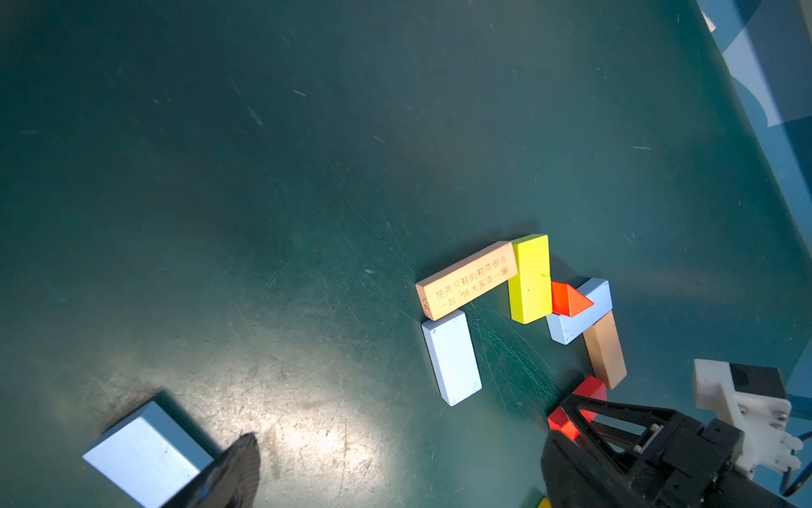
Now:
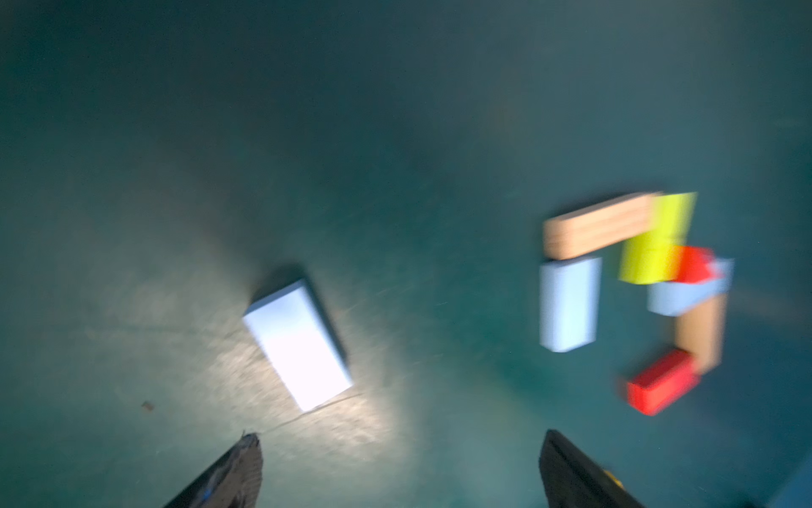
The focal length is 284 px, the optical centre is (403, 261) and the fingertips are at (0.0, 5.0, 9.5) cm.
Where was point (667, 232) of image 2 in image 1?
[535, 273]
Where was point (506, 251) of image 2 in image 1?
[381, 320]
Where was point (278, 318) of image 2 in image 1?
[126, 447]
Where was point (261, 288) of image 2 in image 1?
[114, 417]
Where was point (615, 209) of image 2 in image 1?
[476, 264]
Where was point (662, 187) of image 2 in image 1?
[527, 228]
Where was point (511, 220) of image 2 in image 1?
[379, 291]
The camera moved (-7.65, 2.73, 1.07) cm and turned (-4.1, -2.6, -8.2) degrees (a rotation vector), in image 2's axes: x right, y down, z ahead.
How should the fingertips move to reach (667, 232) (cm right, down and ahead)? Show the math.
In image 1: (535, 273)
Lens distortion: small
With the camera's turn undone = (535, 273) rotated by (4.1, 2.6, 8.2) degrees = (549, 273)
Shift in x = 549 − 667 = -118 px
Pixels from centre = 549 − 403 = 146 px
Depth = (focal length × move right − pixels from centre × move ahead) ÷ shift = (284 × (-7.65) − 146 × 1.07) ÷ (-118) = (-2172.6 − 156.22) ÷ (-118) = -2328.82 ÷ (-118) = 19.7 cm
Right of the camera = (x − centre x) × depth ÷ focal length = (667 − 403) × 19.7 ÷ 284 = 18.3 cm
Down from the camera = (y − centre y) × depth ÷ focal length = (232 − 261) × 19.7 ÷ 284 = -2.0 cm
From the fingertips = (right, down, depth) − fingertips = (18.3, -2.0, 19.7) − (0.0, 5.0, 9.5) = (18.3, -7.0, 10.2) cm
Between the fingers? no
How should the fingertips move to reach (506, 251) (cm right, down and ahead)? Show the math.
In image 1: (381, 320)
Lens distortion: small
With the camera's turn undone = (381, 320) rotated by (4.1, 2.6, 8.2) degrees = (387, 296)
Shift in x = 387 − 506 = -119 px
Pixels from centre = 387 − 403 = -16 px
Depth = (focal length × move right − pixels from centre × move ahead) ÷ shift = (284 × (-7.65) − (-16) × 1.07) ÷ (-119) = (-2172.6 − (-17.12)) ÷ (-119) = -2155.48 ÷ (-119) = 18.1 cm
Right of the camera = (x − centre x) × depth ÷ focal length = (506 − 403) × 18.1 ÷ 284 = 6.6 cm
Down from the camera = (y − centre y) × depth ÷ focal length = (251 − 261) × 18.1 ÷ 284 = -0.6 cm
From the fingertips = (right, down, depth) − fingertips = (6.6, -0.6, 18.1) − (0.0, 5.0, 9.5) = (6.6, -5.6, 8.6) cm
Between the fingers? no
